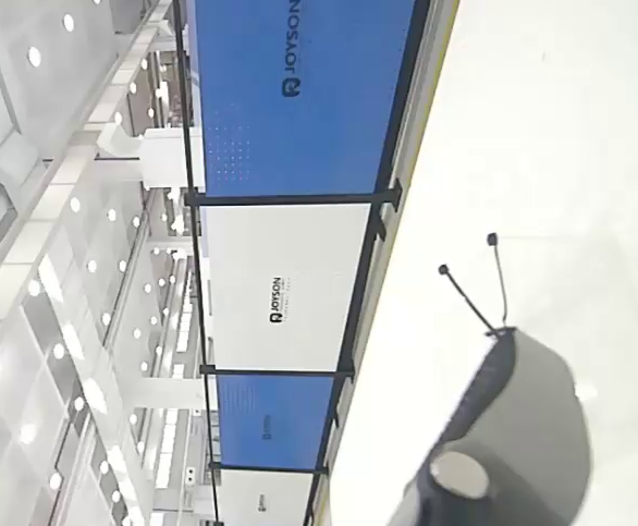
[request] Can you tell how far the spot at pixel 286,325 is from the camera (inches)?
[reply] About 128.7 in from the camera.
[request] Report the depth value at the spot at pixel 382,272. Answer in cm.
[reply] Depth: 293.9 cm.
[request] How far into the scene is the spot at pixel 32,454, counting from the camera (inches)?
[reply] Roughly 238.6 in from the viewpoint.
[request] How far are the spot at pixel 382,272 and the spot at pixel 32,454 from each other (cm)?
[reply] Estimated: 602.4 cm.
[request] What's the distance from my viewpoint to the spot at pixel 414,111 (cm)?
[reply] About 250.8 cm from the camera.
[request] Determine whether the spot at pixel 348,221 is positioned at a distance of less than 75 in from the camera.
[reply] No.
